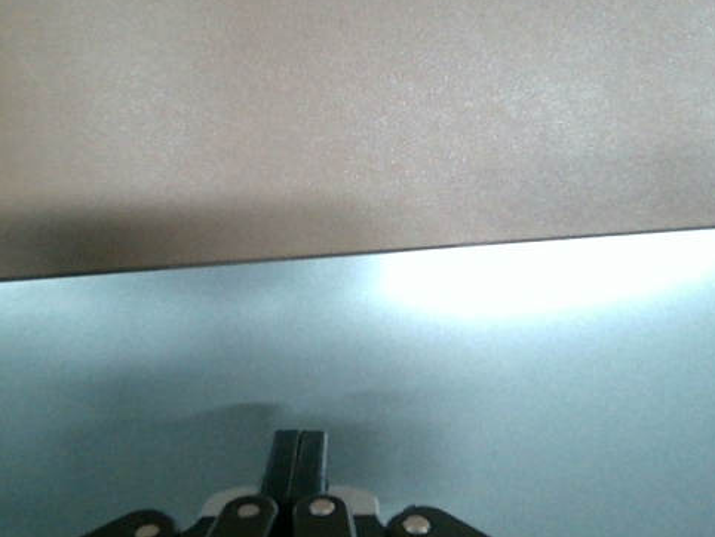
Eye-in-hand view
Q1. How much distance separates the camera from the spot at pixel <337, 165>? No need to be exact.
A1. 19 cm

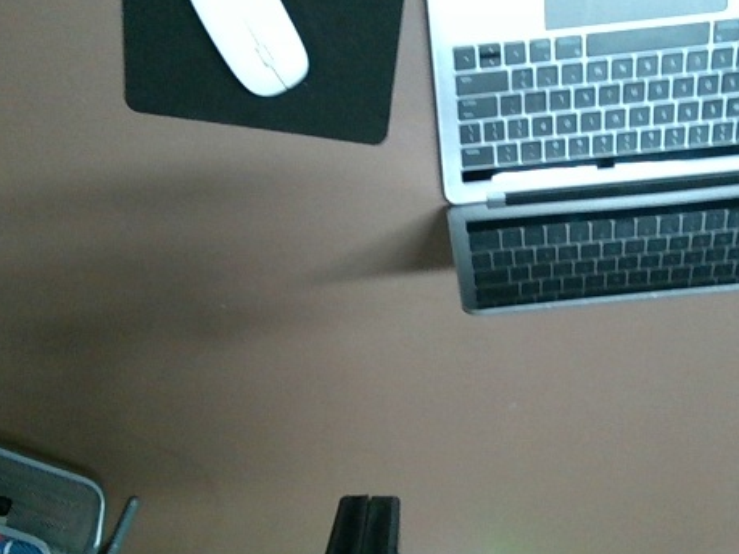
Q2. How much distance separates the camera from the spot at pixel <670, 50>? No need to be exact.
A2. 46 cm

